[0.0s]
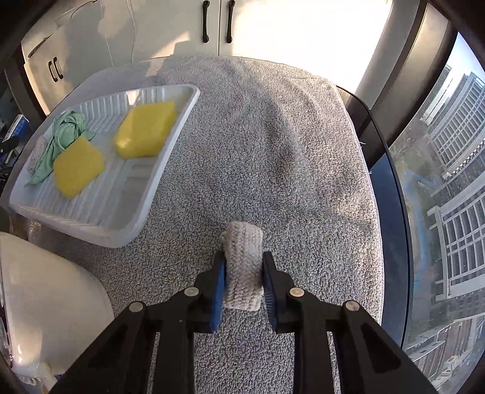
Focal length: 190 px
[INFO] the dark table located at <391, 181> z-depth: 19 cm
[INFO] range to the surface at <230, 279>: 10 cm
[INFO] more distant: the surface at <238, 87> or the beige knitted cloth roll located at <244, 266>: The surface at <238, 87>
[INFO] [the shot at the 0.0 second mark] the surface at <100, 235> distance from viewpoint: 10 cm
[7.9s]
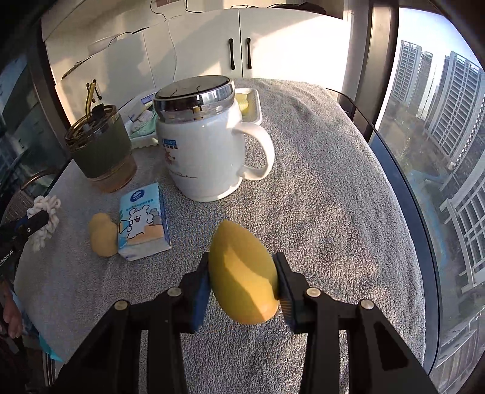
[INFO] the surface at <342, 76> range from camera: 50 cm
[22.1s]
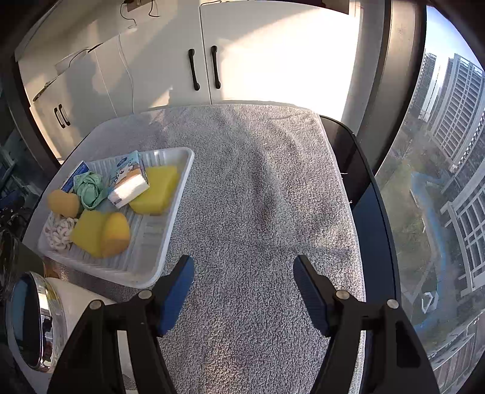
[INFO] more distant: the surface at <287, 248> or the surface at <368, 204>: The surface at <368, 204>
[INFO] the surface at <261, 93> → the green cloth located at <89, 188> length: 47 cm
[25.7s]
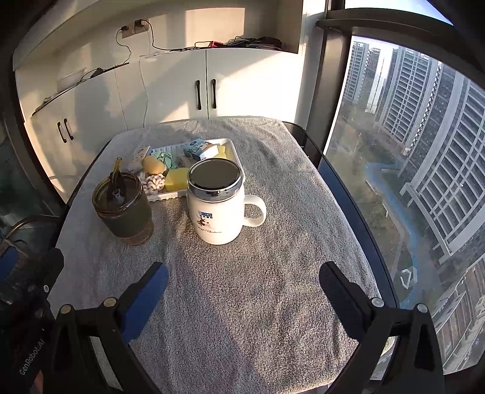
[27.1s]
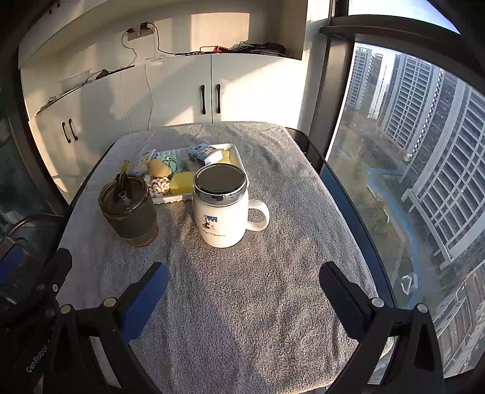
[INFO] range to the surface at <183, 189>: 38 cm
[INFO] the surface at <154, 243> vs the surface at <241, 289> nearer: The surface at <241, 289>
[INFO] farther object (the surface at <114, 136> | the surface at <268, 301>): The surface at <114, 136>
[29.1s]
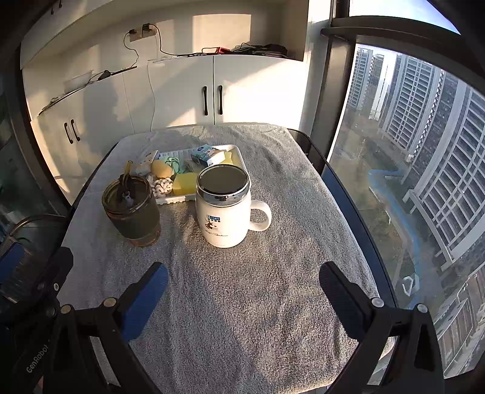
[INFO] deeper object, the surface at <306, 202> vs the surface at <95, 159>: The surface at <95, 159>
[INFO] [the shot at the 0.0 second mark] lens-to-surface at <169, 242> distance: 13 cm
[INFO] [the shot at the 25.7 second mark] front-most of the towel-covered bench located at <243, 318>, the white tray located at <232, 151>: The towel-covered bench
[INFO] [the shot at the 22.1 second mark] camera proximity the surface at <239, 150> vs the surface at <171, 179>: The surface at <171, 179>
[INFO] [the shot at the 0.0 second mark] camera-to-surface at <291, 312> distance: 7 cm
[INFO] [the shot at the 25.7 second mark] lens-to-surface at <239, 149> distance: 50 cm
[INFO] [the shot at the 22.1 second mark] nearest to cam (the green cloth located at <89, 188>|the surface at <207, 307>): The surface at <207, 307>
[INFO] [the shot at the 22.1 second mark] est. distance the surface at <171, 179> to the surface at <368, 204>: 27 cm
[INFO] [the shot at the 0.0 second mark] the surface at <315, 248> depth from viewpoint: 14 cm
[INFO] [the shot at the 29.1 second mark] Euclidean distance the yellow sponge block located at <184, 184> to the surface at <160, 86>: 52 cm
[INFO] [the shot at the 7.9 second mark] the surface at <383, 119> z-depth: 52 cm
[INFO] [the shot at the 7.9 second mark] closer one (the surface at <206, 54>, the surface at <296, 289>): The surface at <296, 289>
